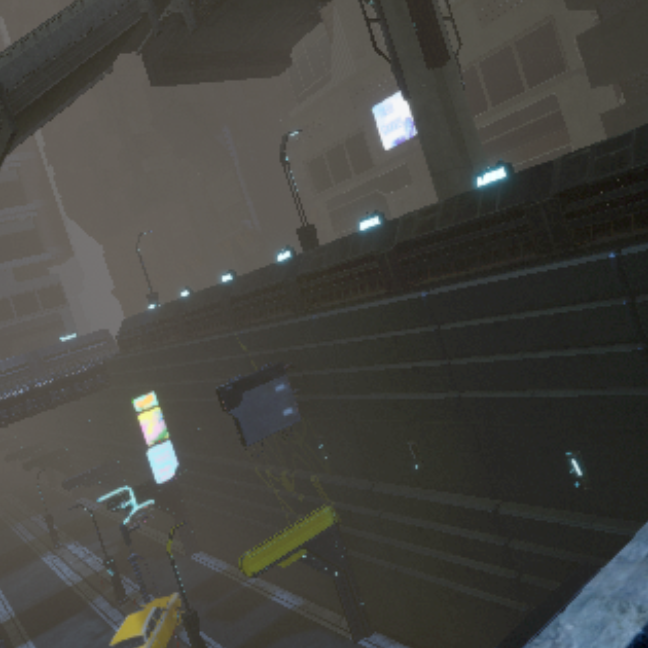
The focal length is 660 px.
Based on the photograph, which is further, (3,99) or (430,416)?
(3,99)

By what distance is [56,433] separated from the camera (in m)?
71.5

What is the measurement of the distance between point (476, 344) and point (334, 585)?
15790 mm

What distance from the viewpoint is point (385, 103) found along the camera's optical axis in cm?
3809

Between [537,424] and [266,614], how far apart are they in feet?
64.9

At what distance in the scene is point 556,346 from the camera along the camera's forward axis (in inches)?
548

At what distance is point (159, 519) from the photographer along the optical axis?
4801cm

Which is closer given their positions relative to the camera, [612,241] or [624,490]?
[612,241]

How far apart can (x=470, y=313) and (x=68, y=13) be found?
54.0ft

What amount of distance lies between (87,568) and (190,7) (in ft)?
118

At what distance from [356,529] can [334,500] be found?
1.29 m

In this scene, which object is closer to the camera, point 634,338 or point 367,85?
point 634,338

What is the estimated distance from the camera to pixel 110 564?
37925 mm

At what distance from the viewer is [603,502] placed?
1446cm

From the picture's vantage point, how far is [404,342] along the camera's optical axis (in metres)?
18.5

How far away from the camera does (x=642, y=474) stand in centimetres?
1327

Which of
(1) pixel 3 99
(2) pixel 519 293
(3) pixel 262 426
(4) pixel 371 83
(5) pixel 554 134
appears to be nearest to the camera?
(2) pixel 519 293

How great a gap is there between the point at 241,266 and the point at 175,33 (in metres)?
34.9

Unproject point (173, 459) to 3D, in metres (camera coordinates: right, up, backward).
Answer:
(-7.65, -7.05, -38.64)

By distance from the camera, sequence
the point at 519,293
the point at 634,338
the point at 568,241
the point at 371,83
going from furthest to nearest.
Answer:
the point at 371,83, the point at 519,293, the point at 568,241, the point at 634,338

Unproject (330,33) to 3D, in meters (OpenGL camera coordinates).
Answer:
(0.49, 18.93, -41.55)

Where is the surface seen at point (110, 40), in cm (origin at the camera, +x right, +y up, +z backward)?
(-695, 953, -2254)

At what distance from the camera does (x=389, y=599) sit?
24.4m
